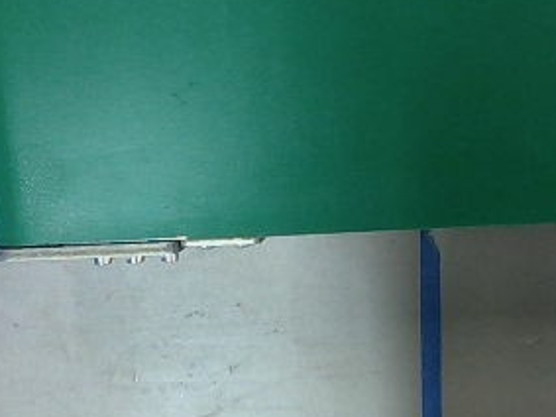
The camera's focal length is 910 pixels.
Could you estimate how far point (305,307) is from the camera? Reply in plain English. Measured from the camera, point (305,307) is 18.0 inches away.
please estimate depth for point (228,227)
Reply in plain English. Point (228,227) sits 15.1 inches from the camera.
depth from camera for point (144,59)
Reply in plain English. The distance from the camera to point (144,59) is 15.0 inches.
